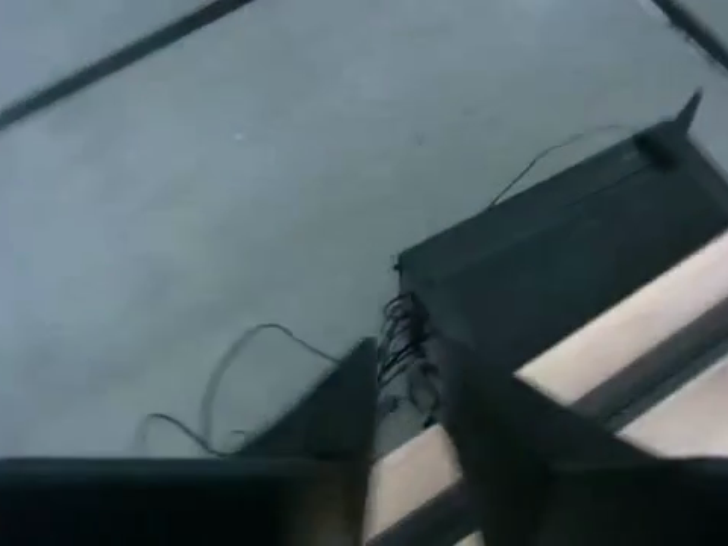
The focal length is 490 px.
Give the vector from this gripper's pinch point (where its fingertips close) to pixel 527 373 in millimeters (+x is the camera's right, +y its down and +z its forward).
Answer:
(75, 33, 149)

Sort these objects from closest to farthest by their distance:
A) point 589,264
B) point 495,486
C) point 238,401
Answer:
1. point 495,486
2. point 589,264
3. point 238,401

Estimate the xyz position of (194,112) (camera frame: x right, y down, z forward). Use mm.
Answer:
(-494, -467, 1439)

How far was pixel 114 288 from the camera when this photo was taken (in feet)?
4.119

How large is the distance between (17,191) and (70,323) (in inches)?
18.62

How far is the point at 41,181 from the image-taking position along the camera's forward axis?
1.407 meters

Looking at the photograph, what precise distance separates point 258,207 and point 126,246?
1.195 feet

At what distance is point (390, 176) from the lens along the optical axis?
1.294 meters

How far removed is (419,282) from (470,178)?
2.305 feet

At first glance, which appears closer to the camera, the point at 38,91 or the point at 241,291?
the point at 241,291

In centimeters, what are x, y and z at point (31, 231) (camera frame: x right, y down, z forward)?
(-91.4, -11.4, 134.7)

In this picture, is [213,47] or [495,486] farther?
[213,47]

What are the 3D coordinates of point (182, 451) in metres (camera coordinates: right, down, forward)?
(-0.401, 0.395, 1.083)

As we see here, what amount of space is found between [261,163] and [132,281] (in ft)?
1.502

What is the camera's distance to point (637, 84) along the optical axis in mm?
1326

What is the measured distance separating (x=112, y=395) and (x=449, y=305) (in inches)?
35.41

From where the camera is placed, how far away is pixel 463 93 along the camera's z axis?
1362 mm

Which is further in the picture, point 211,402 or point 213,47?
point 213,47

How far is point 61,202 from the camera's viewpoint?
1.372 metres

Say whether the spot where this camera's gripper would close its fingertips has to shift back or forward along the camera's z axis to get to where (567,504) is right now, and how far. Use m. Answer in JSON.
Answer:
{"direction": "back", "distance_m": 0.056}

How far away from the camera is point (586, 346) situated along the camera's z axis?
0.258 m

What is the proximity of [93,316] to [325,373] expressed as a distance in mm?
614

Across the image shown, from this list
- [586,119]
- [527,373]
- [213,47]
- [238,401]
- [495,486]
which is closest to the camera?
[495,486]

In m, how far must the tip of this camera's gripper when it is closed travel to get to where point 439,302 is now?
0.536

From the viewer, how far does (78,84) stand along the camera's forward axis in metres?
1.538

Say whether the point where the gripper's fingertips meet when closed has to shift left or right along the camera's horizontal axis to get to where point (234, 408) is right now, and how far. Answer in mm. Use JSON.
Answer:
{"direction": "left", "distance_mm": 304}

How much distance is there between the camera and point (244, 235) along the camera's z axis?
1.274 meters
